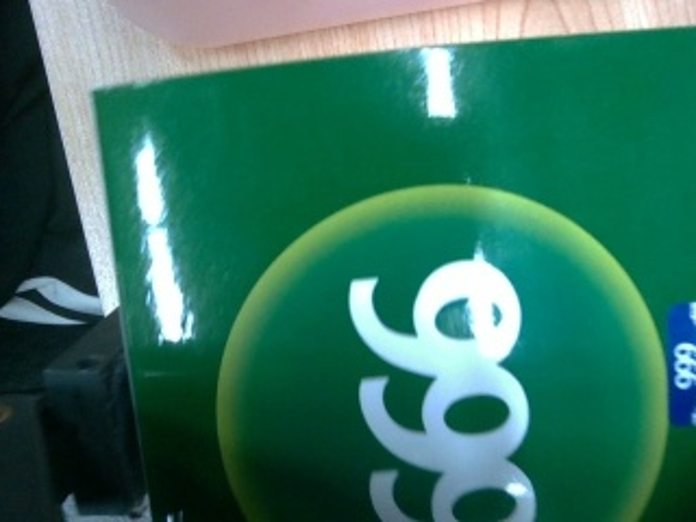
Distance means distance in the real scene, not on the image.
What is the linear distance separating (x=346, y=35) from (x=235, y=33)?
0.03 meters

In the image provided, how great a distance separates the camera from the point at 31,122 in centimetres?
19.8

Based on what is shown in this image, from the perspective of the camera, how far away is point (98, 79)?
13.5 centimetres

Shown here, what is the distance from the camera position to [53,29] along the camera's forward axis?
134mm

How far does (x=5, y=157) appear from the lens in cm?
19.7

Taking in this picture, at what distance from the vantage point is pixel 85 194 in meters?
0.14

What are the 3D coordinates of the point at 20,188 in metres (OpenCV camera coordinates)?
(-0.142, -0.032, 0.210)

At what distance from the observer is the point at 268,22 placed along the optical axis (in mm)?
123

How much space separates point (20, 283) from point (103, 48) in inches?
6.90

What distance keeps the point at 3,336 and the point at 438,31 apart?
0.926ft

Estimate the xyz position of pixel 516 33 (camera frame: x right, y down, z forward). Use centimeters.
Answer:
(4.9, -6.6, 13.4)

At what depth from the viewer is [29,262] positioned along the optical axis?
9.53 inches

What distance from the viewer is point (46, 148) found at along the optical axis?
0.21 meters
